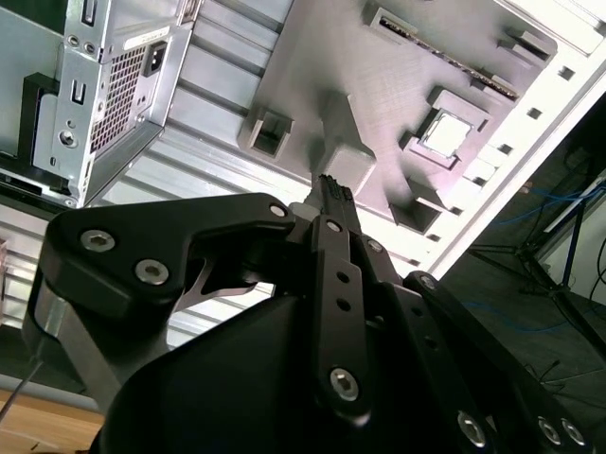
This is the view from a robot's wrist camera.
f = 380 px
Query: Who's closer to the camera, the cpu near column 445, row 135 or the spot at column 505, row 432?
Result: spot at column 505, row 432
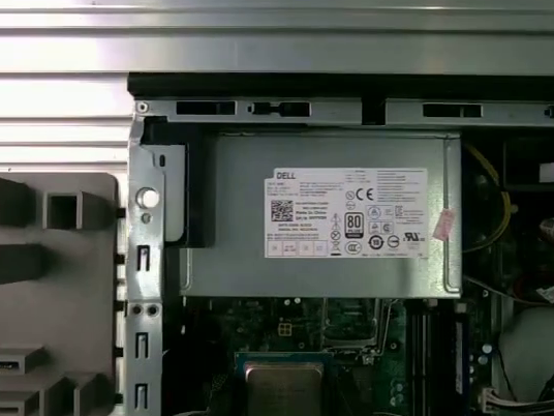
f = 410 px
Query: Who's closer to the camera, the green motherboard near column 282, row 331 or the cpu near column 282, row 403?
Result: cpu
